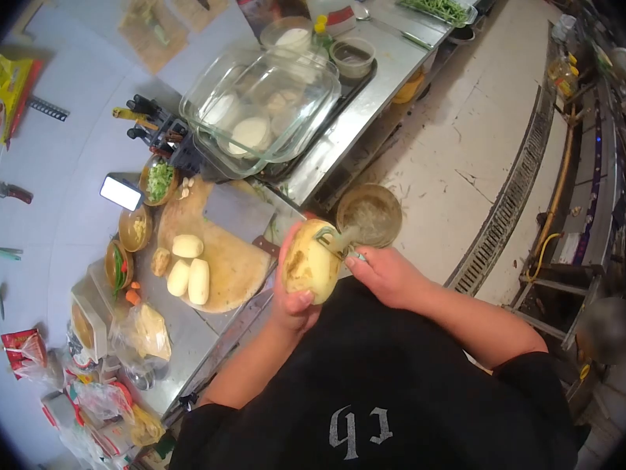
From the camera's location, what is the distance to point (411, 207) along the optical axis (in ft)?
4.491

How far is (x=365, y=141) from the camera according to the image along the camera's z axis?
3.370 ft

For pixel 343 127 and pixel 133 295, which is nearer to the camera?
pixel 343 127

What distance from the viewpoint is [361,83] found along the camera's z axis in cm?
63.1

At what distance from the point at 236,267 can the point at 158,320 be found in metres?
0.412

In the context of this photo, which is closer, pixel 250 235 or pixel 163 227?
pixel 250 235

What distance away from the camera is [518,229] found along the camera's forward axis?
1.219 m

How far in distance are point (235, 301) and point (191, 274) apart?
0.150 metres

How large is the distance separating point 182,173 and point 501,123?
209.4cm

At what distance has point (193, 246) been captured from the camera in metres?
0.642

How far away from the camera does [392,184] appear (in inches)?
55.29

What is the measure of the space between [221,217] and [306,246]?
1.492ft

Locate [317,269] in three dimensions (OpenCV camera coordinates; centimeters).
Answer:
(0.6, 4.0, 28.1)

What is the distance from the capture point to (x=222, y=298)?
0.659m

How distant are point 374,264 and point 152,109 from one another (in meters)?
0.690

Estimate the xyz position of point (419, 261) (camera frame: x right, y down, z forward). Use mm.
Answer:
(630, 158, 1326)

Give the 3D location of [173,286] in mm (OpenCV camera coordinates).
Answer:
(-434, 159, 646)

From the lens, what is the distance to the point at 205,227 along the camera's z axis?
2.224 ft

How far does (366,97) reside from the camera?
64.0cm

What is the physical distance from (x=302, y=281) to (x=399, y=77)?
2.332 ft
